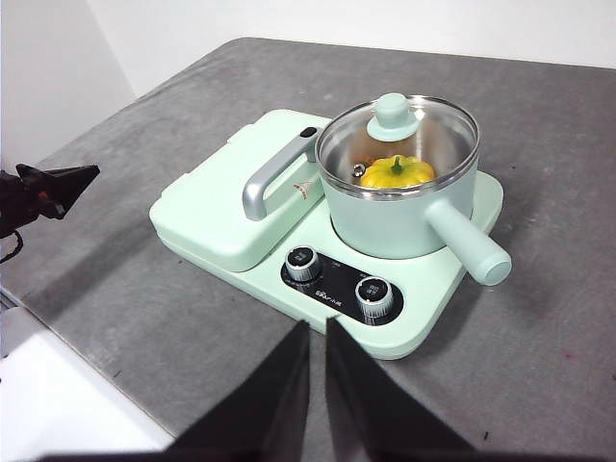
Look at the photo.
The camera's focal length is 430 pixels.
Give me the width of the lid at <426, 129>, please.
roughly 9.5 centimetres
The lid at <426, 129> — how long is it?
roughly 15.2 centimetres
